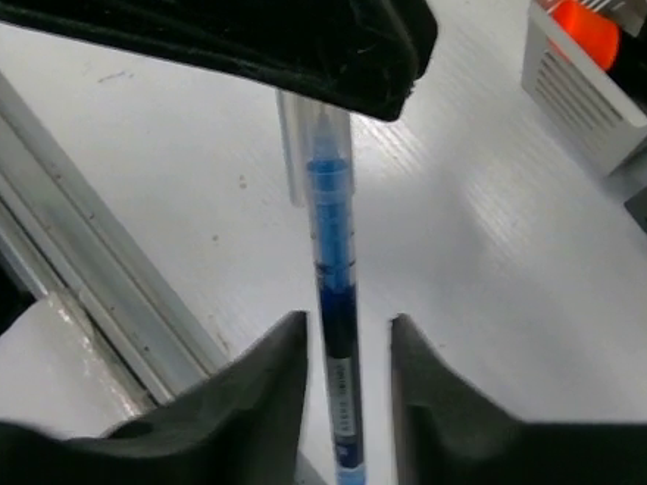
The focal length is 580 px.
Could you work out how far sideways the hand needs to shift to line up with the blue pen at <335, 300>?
It's 0.2 cm left.
